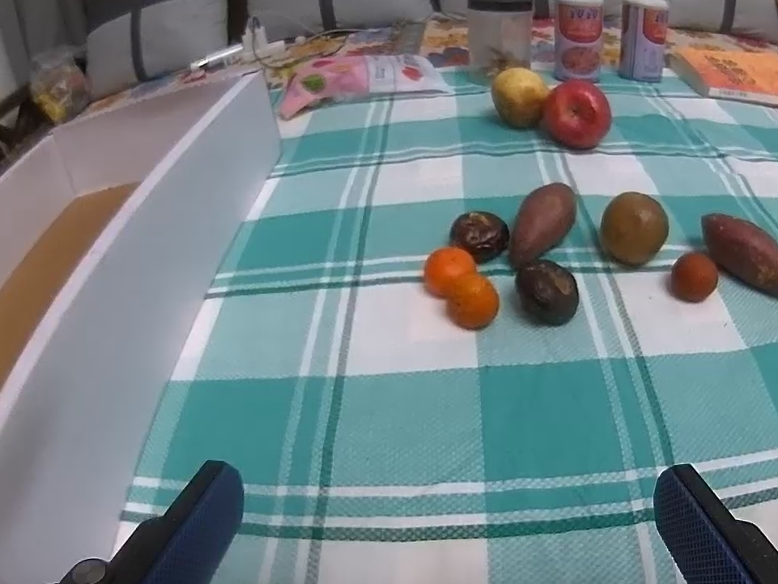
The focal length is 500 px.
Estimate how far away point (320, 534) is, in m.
0.217
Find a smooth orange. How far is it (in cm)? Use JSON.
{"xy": [444, 265], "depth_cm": 31.3}
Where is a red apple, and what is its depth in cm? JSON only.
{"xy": [575, 114], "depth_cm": 43.4}
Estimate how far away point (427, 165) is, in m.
0.451
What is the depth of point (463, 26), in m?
1.165
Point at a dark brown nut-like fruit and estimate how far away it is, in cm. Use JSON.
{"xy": [476, 232], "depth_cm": 33.8}
